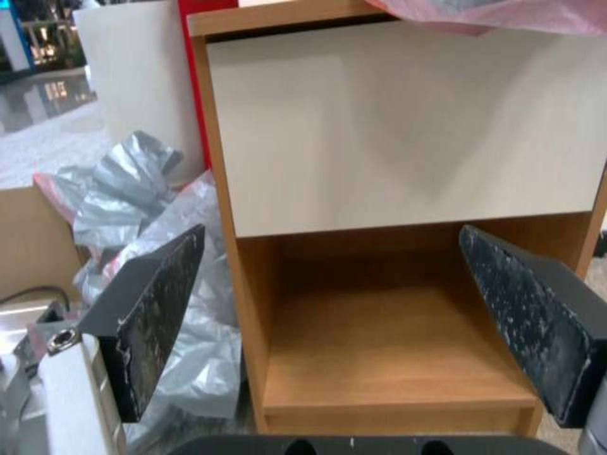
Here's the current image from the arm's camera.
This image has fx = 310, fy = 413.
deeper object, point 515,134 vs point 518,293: Point 515,134.
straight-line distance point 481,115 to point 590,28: 112 mm.
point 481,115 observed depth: 278 mm.
